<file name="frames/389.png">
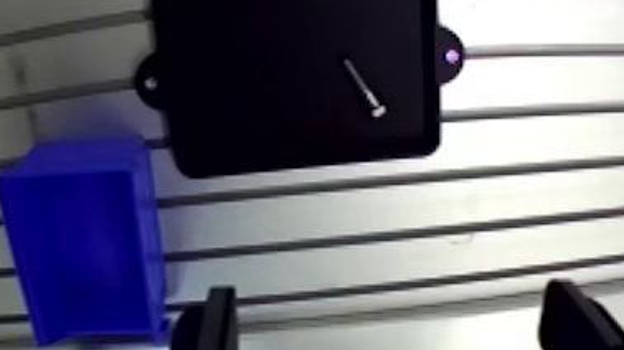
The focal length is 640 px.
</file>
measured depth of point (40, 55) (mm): 443
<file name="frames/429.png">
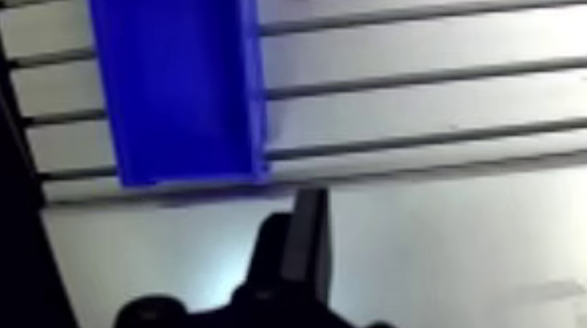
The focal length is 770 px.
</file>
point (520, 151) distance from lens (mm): 582
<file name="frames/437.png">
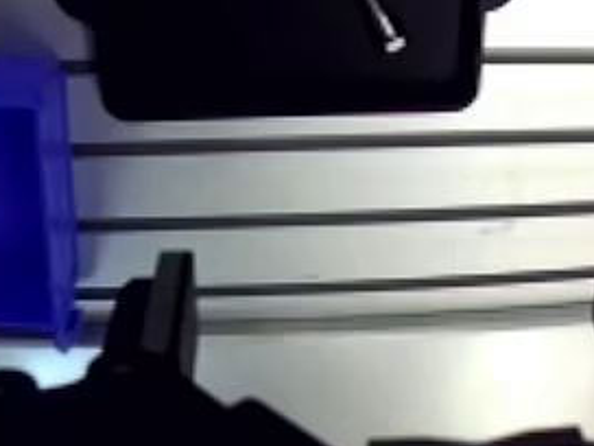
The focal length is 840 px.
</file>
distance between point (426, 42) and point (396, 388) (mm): 241
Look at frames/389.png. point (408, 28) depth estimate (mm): 452
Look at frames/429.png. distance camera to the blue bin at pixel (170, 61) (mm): 571
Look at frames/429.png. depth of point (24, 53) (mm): 583
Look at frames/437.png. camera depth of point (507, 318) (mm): 537
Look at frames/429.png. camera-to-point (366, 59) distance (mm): 562
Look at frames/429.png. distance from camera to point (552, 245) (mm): 604
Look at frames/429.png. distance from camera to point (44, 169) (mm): 626
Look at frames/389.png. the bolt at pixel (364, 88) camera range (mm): 458
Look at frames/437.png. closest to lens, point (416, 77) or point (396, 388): point (416, 77)
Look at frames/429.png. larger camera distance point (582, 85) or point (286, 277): point (582, 85)
